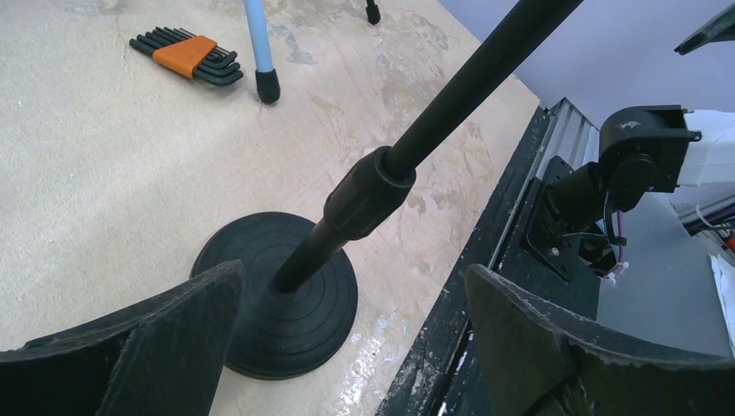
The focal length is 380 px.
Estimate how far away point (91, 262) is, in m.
0.21
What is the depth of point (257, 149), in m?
0.30
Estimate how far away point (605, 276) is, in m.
0.44
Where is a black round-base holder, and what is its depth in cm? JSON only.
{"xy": [295, 325], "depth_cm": 22.7}
